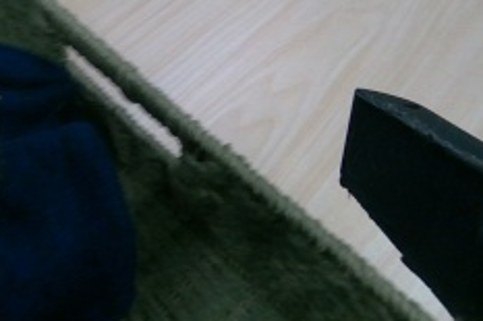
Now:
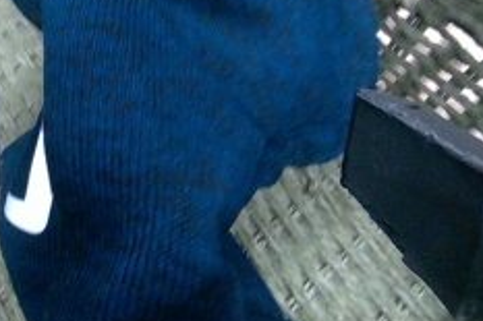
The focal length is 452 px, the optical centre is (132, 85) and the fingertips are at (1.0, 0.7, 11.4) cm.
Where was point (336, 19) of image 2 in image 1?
[89, 205]
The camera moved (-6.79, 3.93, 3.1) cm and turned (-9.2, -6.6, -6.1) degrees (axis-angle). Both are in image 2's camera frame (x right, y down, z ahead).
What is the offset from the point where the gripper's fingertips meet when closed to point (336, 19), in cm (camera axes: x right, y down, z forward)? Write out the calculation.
Same point in image 1: (89, 205)
Lens distortion: small
Corrected for the turn = (89, 205) rotated by (9.2, 6.6, 6.1) degrees = (133, 127)
Parallax in x = 133 - 336 = -203 px
Pixels from centre = 133 - 132 = 1 px
Depth = (focal length * move right - pixels from centre * move ahead) / parallax = (452 * (-6.79) - 1 * 3.1) / (-203) = (-3069.08 - 3.1) / (-203) = -3072.18 / (-203) = 15.1 cm
Right of the camera = (x - centre x) * depth / focal length = (336 - 132) * 15.1 / 452 = 6.8 cm
Down from the camera = (y - centre y) * depth / focal length = (19 - 85) * 15.1 / 452 = -2.2 cm
Offset = (right, down, depth) - fingertips = (6.8, -2.2, 15.1) - (1.0, 0.7, 11.4) = (5.8, -2.9, 3.7) cm
Would the fingertips close on that exact spot? no
